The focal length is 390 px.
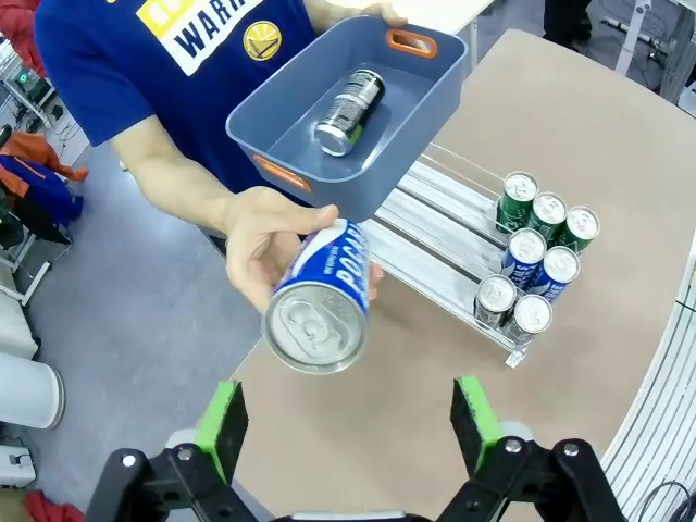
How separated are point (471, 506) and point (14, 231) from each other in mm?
2493

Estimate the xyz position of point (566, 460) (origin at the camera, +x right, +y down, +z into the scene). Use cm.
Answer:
(5.9, 5.4, 8.6)

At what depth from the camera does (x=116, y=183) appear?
2247 millimetres

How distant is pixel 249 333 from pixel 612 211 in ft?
4.755

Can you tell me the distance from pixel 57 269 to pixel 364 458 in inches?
98.64

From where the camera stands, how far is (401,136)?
15.44 inches

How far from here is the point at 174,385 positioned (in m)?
1.626

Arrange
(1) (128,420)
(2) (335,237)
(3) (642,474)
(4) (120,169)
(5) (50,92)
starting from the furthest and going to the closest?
(5) (50,92) → (4) (120,169) → (1) (128,420) → (3) (642,474) → (2) (335,237)

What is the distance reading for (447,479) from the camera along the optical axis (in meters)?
0.526

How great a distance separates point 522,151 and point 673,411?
2.080ft

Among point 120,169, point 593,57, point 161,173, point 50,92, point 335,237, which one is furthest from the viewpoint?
point 50,92

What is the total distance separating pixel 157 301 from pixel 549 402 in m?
1.818

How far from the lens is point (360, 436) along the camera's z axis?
579mm

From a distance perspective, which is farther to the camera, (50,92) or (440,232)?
(50,92)

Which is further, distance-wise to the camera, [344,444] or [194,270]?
[194,270]

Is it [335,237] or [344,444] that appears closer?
[335,237]

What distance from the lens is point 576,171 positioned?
659mm

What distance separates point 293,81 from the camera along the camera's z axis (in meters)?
0.472

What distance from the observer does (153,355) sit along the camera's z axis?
67.18 inches

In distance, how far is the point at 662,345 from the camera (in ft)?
2.040

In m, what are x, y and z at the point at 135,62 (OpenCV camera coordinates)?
(-0.273, -0.256, 0.402)

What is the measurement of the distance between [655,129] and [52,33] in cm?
109.6

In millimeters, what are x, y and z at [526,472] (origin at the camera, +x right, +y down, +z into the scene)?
(48, 57, 88)
